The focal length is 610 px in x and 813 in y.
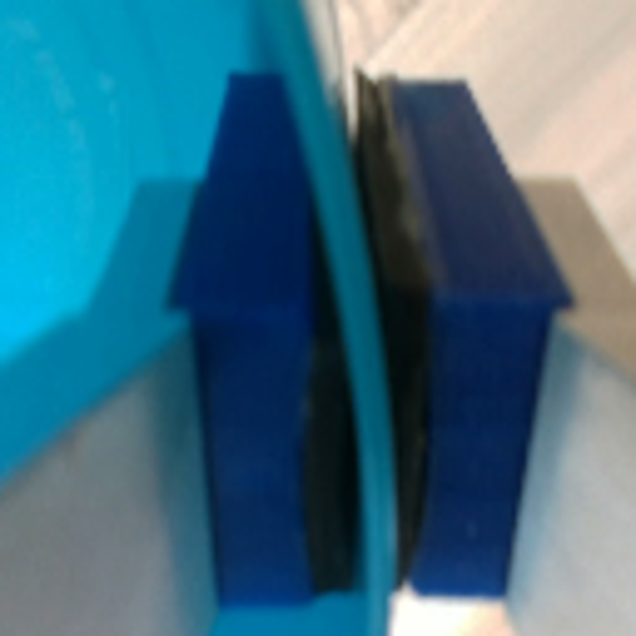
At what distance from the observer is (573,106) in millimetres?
278

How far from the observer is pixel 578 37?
26.5 cm

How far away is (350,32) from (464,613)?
1.016ft

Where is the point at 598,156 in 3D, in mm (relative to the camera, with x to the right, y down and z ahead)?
(132, -56, 292)

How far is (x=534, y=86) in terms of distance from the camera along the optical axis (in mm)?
271

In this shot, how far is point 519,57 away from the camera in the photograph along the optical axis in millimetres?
264

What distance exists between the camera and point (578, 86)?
0.901 feet

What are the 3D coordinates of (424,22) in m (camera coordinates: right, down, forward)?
(0.043, -0.089, 0.250)

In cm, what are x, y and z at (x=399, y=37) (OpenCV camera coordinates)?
(3.3, -8.5, 25.0)

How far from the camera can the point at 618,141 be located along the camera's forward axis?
0.954ft

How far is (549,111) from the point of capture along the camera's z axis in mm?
277

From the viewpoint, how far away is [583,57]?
10.61 inches

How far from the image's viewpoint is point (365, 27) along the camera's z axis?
246 mm
